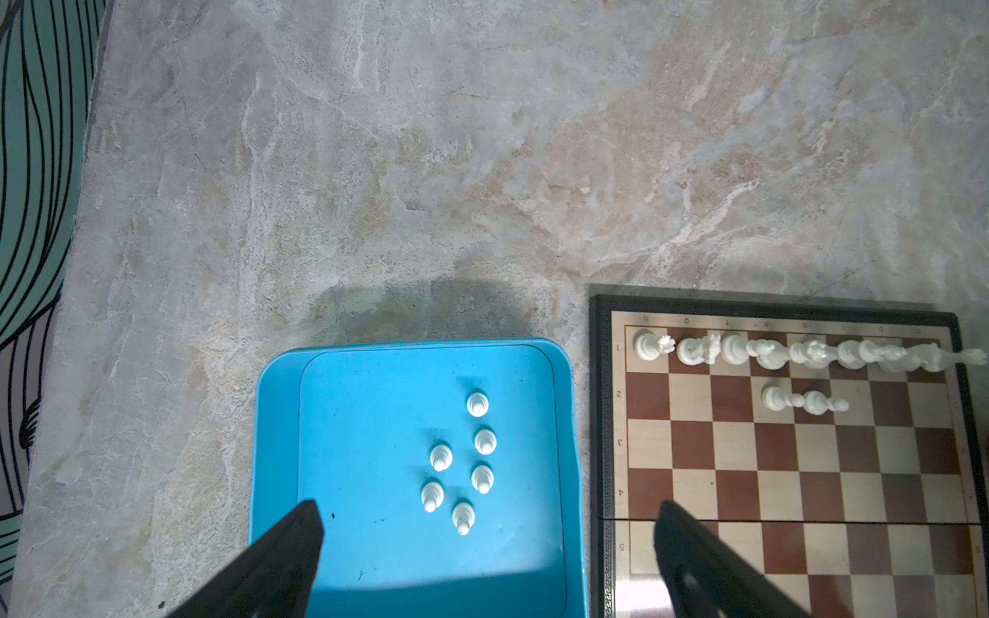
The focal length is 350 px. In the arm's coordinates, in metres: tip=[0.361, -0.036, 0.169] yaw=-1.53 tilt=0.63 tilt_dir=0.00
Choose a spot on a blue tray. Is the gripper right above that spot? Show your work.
Blue tray: pixel (355, 410)
Where the gripper would land: (477, 431)
Error right in the picture ≈ -0.087 m
Error up in the picture ≈ 0.015 m
Picture right, in the arm's axes = (cos(yaw), sin(yaw)) = (cos(-1.53), sin(-1.53)) = (0.041, -0.999)
Picture up, in the arm's axes = (-sin(yaw), cos(yaw)) = (0.999, 0.041)
Move = error right × picture right + error up × picture up = -0.087 × (0.041, -0.999) + 0.015 × (0.999, 0.041) = (0.011, 0.088) m
Goal = tip + move = (0.361, -0.036) + (0.011, 0.088) = (0.372, 0.052) m
Distance to move = √(0.011² + 0.088²) = 0.089 m
Lined up (within 0.02 m)? 0.089 ≥ 0.02, so no
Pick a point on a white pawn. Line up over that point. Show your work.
White pawn: pixel (434, 494)
Where the gripper would land: (477, 431)
Error right in the picture ≈ -0.030 m
Error up in the picture ≈ -0.039 m
Picture right, in the arm's axes = (cos(yaw), sin(yaw)) = (cos(-1.53), sin(-1.53)) = (0.041, -0.999)
Picture up, in the arm's axes = (-sin(yaw), cos(yaw)) = (0.999, 0.041)
Move = error right × picture right + error up × picture up = -0.030 × (0.041, -0.999) + (-0.039) × (0.999, 0.041) = (-0.040, 0.028) m
Goal = tip + move = (0.361, -0.036) + (-0.040, 0.028) = (0.321, -0.008) m
Distance to move = √((-0.040)² + 0.028²) = 0.049 m
Lined up to begin with (within 0.02 m)? 0.049 ≥ 0.02, so no
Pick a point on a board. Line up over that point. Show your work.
Board: pixel (842, 498)
Where the gripper would land: (477, 431)
Error right in the picture ≈ 0.260 m
Error up in the picture ≈ -0.044 m
Picture right, in the arm's axes = (cos(yaw), sin(yaw)) = (cos(-1.53), sin(-1.53)) = (0.041, -0.999)
Picture up, in the arm's axes = (-sin(yaw), cos(yaw)) = (0.999, 0.041)
Move = error right × picture right + error up × picture up = 0.260 × (0.041, -0.999) + (-0.044) × (0.999, 0.041) = (-0.033, -0.262) m
Goal = tip + move = (0.361, -0.036) + (-0.033, -0.262) = (0.328, -0.298) m
Distance to move = √((-0.033)² + (-0.262)²) = 0.264 m
Lined up to begin with (within 0.02 m)? 0.264 ≥ 0.02, so no
